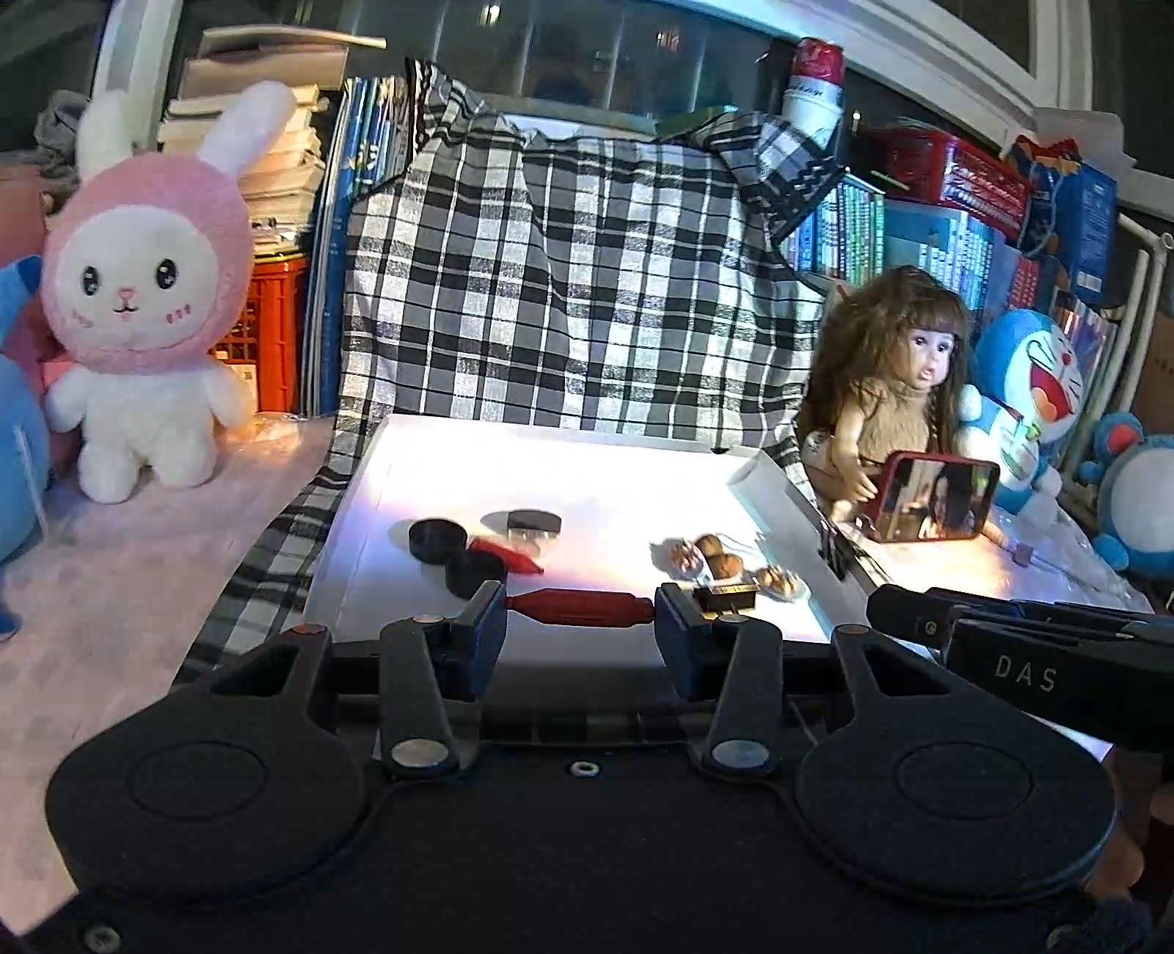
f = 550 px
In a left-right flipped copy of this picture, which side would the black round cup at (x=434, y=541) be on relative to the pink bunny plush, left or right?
left

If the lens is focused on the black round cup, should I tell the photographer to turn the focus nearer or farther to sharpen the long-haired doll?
farther

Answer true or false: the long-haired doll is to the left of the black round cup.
false

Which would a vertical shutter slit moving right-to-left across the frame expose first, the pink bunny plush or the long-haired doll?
the long-haired doll

